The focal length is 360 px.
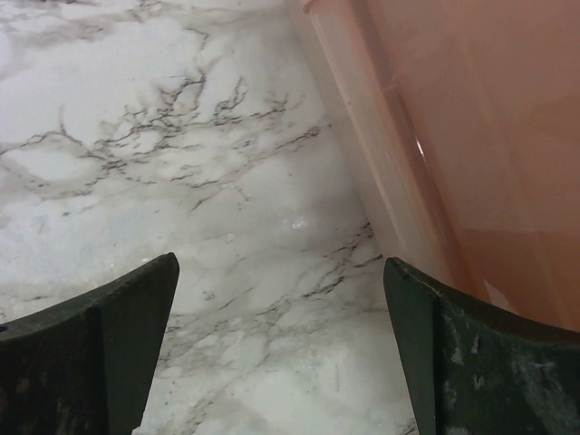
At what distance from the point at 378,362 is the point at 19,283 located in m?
0.241

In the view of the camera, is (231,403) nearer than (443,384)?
No

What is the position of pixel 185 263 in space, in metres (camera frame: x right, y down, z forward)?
(-0.070, 0.028, 0.232)

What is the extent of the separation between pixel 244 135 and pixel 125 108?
0.255 feet

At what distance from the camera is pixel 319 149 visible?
241 millimetres

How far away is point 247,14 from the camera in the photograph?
236 millimetres

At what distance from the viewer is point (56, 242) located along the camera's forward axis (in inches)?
8.78

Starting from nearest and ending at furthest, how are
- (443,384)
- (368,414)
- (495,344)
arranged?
(495,344)
(443,384)
(368,414)

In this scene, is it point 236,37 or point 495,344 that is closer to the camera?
point 495,344

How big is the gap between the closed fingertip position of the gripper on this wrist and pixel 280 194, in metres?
0.097

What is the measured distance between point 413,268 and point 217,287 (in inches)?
5.74

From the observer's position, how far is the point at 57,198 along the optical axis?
223 millimetres

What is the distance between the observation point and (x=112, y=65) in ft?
0.743

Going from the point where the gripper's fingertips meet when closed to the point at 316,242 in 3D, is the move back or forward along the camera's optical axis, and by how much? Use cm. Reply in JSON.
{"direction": "forward", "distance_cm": 9.2}

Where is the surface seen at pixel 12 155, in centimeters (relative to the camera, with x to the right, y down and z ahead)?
(-17.6, -4.1, 22.0)

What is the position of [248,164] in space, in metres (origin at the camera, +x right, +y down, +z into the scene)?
(-0.029, -0.037, 0.236)

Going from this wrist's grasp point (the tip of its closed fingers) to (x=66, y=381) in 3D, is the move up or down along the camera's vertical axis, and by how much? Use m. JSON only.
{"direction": "down", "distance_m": 0.017}

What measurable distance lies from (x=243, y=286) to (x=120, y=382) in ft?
0.441

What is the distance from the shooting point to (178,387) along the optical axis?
23.2 centimetres

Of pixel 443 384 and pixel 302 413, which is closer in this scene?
pixel 443 384

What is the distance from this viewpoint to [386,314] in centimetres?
24.7

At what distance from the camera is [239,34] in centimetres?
23.5

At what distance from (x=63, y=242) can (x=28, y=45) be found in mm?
126

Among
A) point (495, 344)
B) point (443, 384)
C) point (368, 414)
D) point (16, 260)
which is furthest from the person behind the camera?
point (368, 414)

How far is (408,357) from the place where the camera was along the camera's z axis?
120mm

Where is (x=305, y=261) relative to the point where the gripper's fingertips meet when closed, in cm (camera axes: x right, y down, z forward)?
(1.5, 0.8, 9.1)

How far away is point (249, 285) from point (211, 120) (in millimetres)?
112
